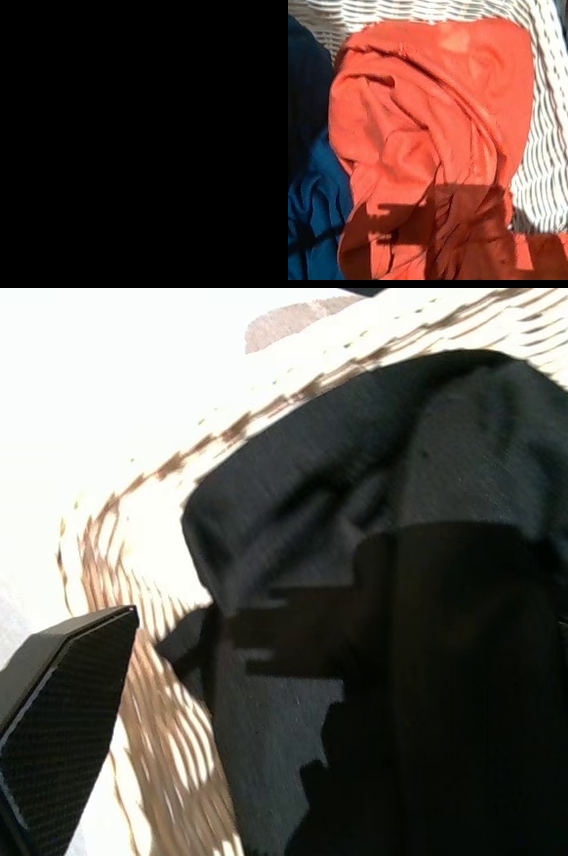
Measured in 3D, the distance from the spot at column 299, row 108 to the coral garment located at column 439, row 153 is 8cm.
In this image, the depth of the coral garment located at column 439, row 153 is roughly 21cm.
Of the two, the spot at column 384, row 18 and the spot at column 364, row 276, the one nearest the camera is the spot at column 364, row 276.
The depth of the spot at column 391, row 122 is 21cm.
Going straight from the spot at column 391, row 122 to the spot at column 364, row 276 covers 8cm.
Measured from the camera, the spot at column 299, row 108 is 21cm away.
The spot at column 364, row 148 appears at a camera distance of 21cm.
